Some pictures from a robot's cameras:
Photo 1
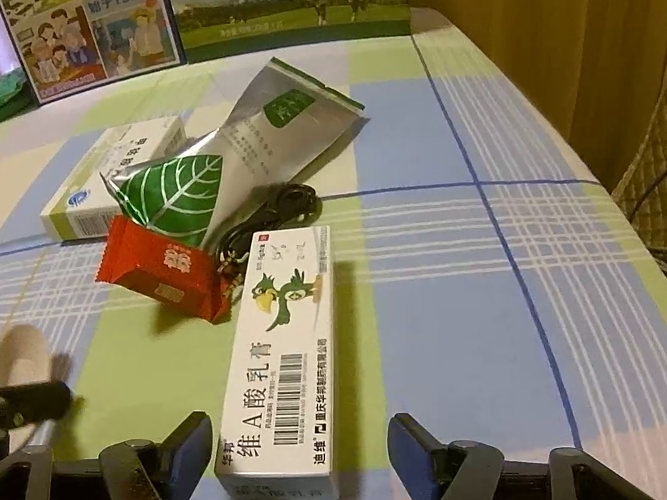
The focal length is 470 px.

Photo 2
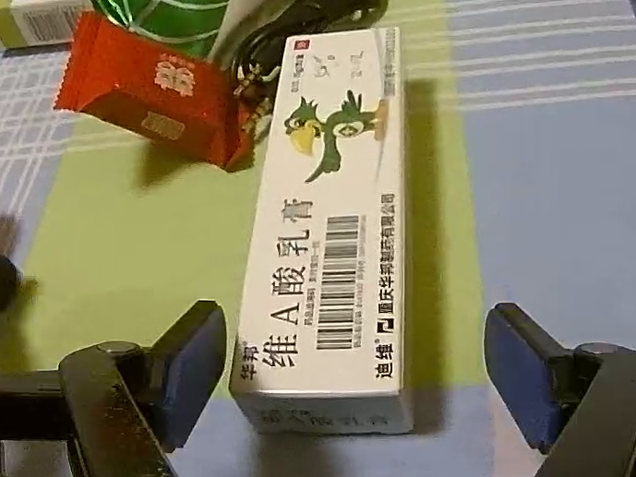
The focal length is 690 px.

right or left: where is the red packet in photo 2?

left

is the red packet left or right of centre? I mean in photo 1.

left

